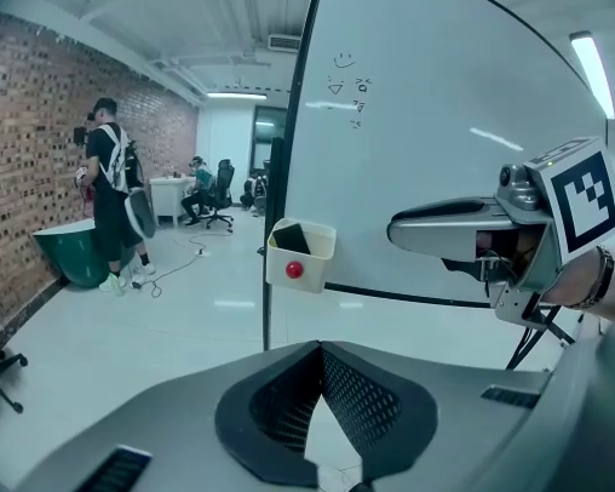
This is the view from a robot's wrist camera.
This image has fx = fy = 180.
the eraser located at x=289, y=239 depth (from camera)	32.5 centimeters
real distance the eraser located at x=289, y=239 to pixel x=266, y=329	35.6 centimeters
pixel x=208, y=252 depth from viewpoint	223.2 centimeters
camera-to-pixel x=183, y=98 distance	279.9 centimeters
front-most of pixel x=196, y=148, pixel x=308, y=210	Pixel x=308, y=210
camera range gap pixel x=378, y=242 over pixel x=467, y=246	27.0 centimeters
pixel x=266, y=329 distance from lens	53.7 centimeters
